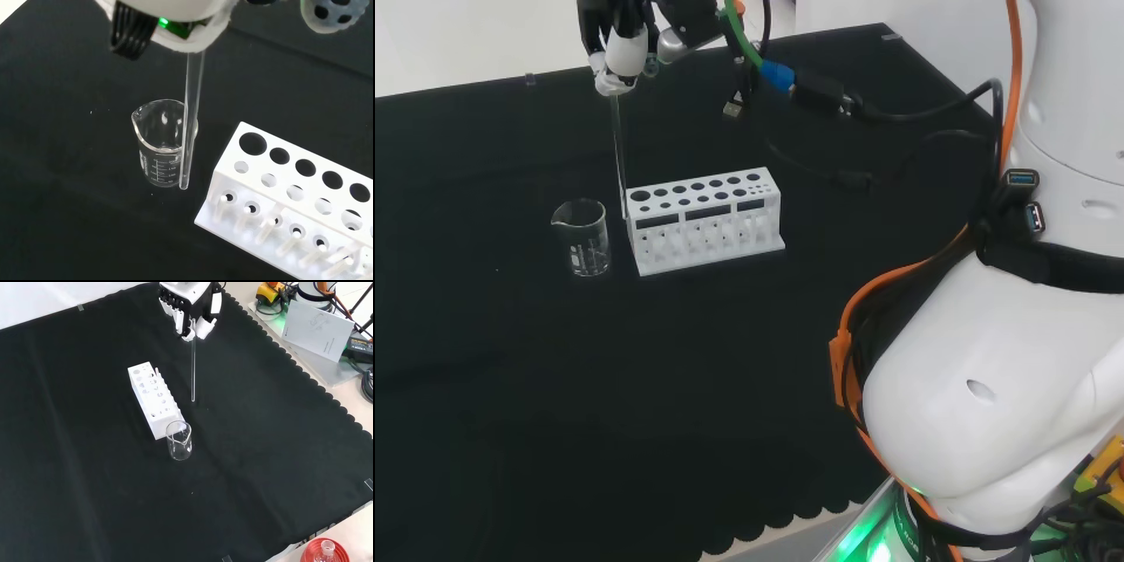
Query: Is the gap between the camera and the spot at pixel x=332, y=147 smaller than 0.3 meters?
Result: nope
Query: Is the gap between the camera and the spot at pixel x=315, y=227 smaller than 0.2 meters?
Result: nope
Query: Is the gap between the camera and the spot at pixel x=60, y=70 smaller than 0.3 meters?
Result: nope
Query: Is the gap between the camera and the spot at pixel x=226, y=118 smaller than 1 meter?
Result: yep
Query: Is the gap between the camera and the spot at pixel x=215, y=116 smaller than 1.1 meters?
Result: yep
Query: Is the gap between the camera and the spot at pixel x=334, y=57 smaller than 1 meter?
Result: yep
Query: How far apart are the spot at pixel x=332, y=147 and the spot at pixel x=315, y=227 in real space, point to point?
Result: 0.122 meters
